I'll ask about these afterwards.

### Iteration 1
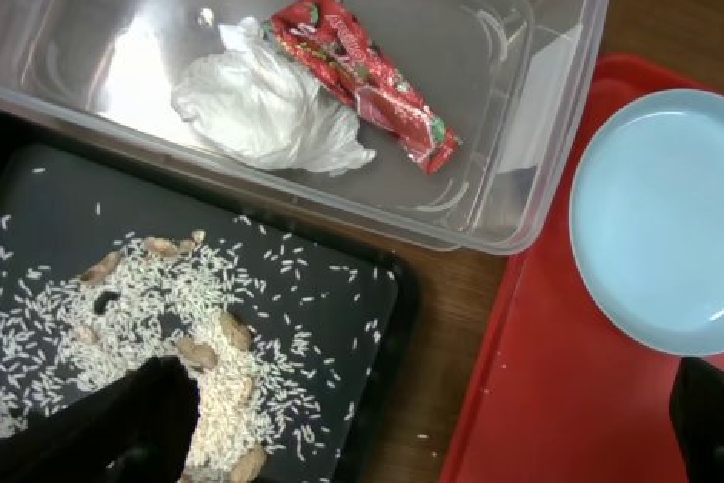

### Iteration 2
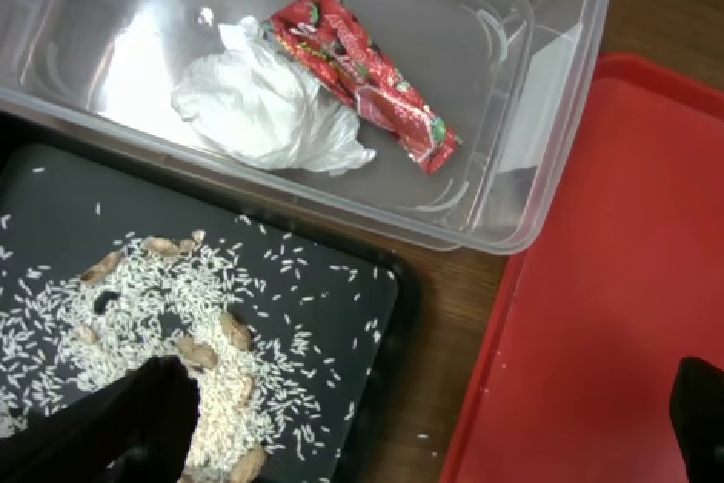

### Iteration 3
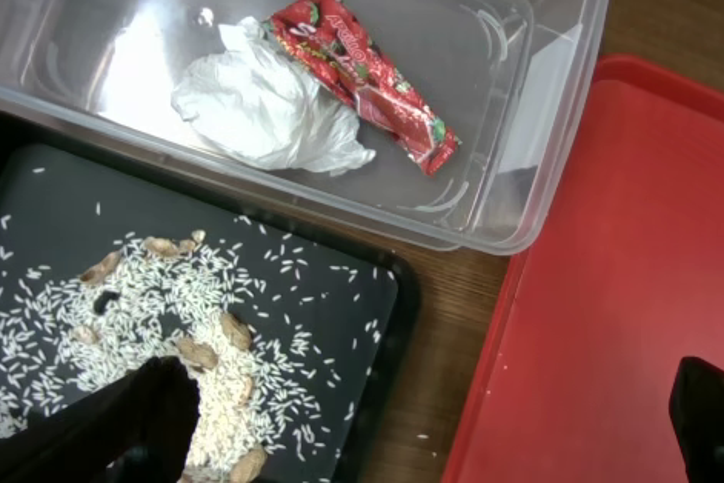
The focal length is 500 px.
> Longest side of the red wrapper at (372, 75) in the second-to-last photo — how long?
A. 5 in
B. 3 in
A. 5 in
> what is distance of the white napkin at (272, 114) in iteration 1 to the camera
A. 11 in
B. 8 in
A. 11 in
